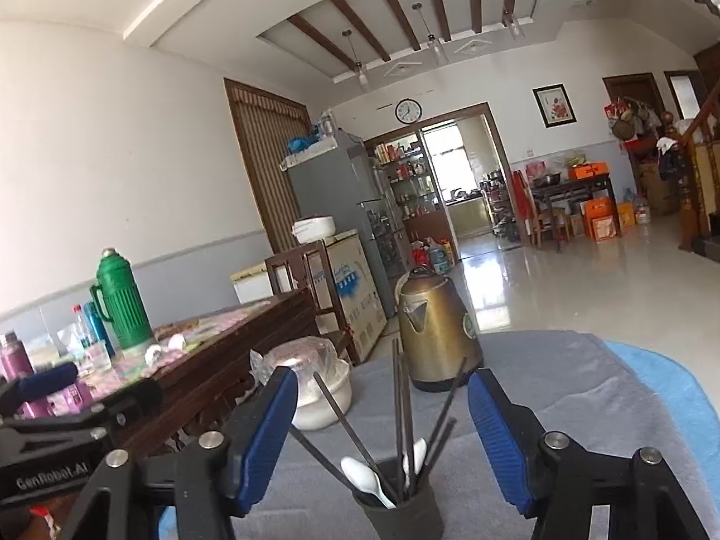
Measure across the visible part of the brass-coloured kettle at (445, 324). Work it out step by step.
Actual span ≈ 13.6 cm
Edges: (400, 336), (471, 318)
Apparent span = sqrt((471 - 400)^2 + (336 - 318)^2) = 73 px
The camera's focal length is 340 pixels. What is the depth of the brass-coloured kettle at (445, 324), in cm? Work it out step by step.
Depth = focal length * actual span / apparent span = 340 * 13.6 / 73 = 63.3 cm
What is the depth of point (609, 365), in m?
0.48
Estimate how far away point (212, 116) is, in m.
2.23
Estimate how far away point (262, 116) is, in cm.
290.2
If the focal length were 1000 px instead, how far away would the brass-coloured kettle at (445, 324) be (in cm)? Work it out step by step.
Depth = focal length * actual span / apparent span = 1000 * 13.6 / 73 = 186.3 cm
